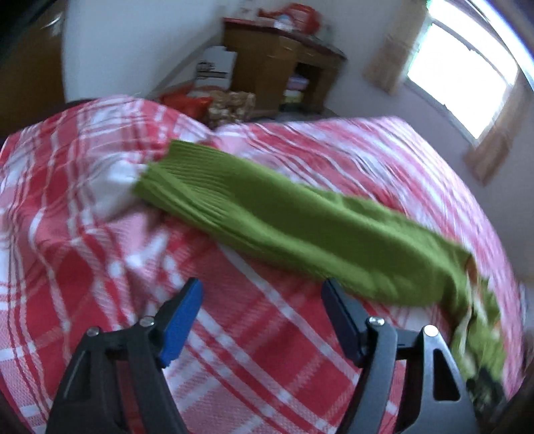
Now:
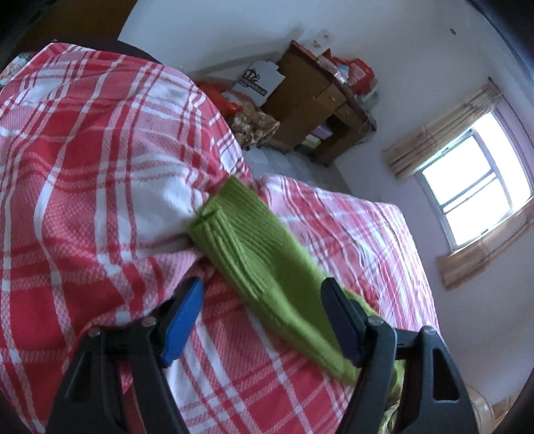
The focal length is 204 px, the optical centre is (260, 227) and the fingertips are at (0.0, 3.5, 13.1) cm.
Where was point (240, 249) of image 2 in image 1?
[184, 189]
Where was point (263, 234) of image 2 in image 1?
[212, 170]
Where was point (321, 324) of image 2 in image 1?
[317, 239]
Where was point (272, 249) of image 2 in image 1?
[226, 179]
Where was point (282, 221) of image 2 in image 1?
[243, 156]
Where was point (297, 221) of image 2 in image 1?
[264, 152]
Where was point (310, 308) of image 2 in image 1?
[295, 224]
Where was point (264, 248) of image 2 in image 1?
[217, 181]
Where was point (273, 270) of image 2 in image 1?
[234, 197]
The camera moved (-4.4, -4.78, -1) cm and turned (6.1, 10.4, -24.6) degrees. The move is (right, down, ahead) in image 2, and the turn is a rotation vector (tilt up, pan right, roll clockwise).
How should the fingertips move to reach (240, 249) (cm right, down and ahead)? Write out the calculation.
Same point in image 1: (184, 189)
Lens distortion: small
Without the rotation = (184, 189) rotated by (-6.1, -10.4, 24.6) degrees = (162, 171)
Disparity in x = 162 - 240 = -78 px
Pixels from centre = 162 - 260 = -98 px
Depth = (focal length · move right - pixels from centre · move ahead) / disparity = (204 · (-4.4) - (-98) · (-1)) / (-78) = (-897.6 - 98) / (-78) = -995.6 / (-78) = 12.8 cm
Right of the camera = (x - centre x) · depth / focal length = (240 - 260) · 12.8 / 204 = -1.3 cm
Down from the camera = (y - centre y) · depth / focal length = (249 - 227) · 12.8 / 204 = 1.4 cm
Offset = (right, down, depth) - fingertips = (-1.3, 1.4, 12.8) - (0.0, 3.5, 13.1) = (-1.3, -2.1, -0.3) cm
Between the fingers? no
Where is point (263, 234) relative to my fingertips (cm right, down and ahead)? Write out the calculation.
Same point in image 1: (212, 170)
Lens distortion: small
Without the rotation = (212, 170) rotated by (-6.1, -10.4, 24.6) degrees = (199, 167)
Disparity in y = 167 - 234 = -67 px
Pixels from centre = 167 - 227 = -60 px
Depth = (focal length · move down - pixels from centre · move ahead) / disparity = (204 · (-4.78) - (-60) · (-1)) / (-67) = (-975.12 - 60) / (-67) = -1035.12 / (-67) = 15.4 cm
Right of the camera = (x - centre x) · depth / focal length = (263 - 260) · 15.4 / 204 = 0.2 cm
Down from the camera = (y - centre y) · depth / focal length = (234 - 227) · 15.4 / 204 = 0.5 cm
Offset = (right, down, depth) - fingertips = (0.2, 0.5, 15.4) - (0.0, 3.5, 13.1) = (0.2, -3.0, 2.3) cm
Between the fingers? no
